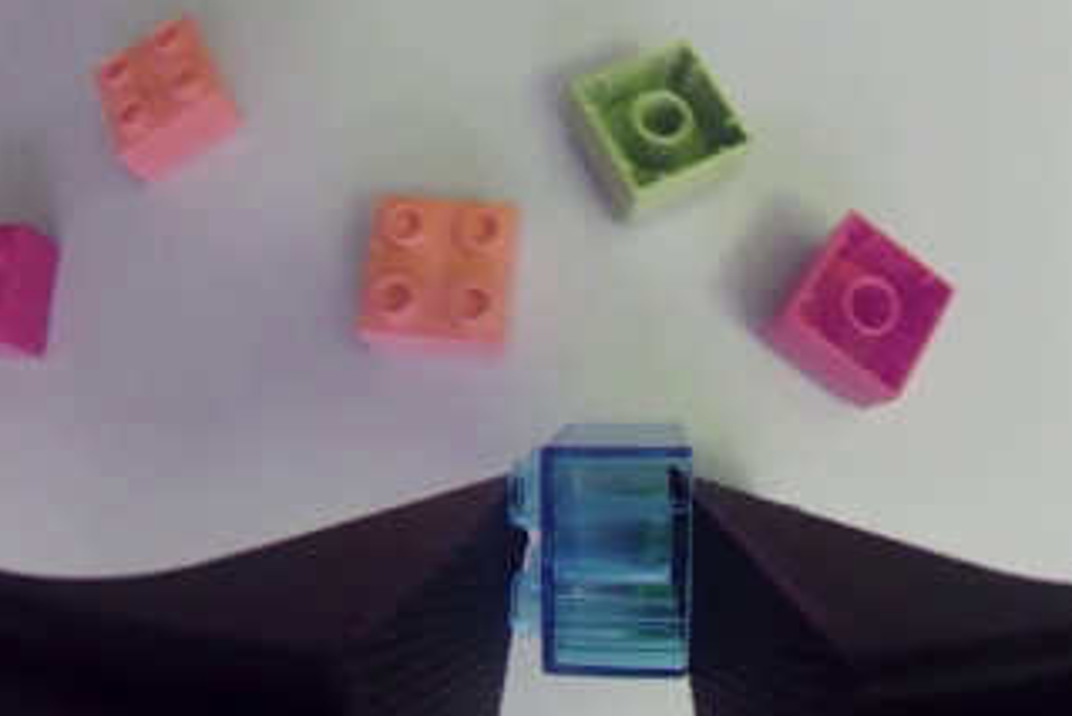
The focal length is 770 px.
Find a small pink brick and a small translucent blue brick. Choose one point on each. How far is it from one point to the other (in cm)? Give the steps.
Small pink brick: pixel (851, 327), depth ≈ 16.1 cm
Small translucent blue brick: pixel (606, 479), depth ≈ 9.9 cm
Gap across the image ≈ 5.5 cm
Depth gap = 16.1 − 9.9 = 6.2 cm
Straight-line distance = √(gap across the image² + depth gap²) = √(5.5² + 6.2²) = 8.3 cm
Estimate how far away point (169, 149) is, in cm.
16.8
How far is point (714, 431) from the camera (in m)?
0.172
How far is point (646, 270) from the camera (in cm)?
18.1
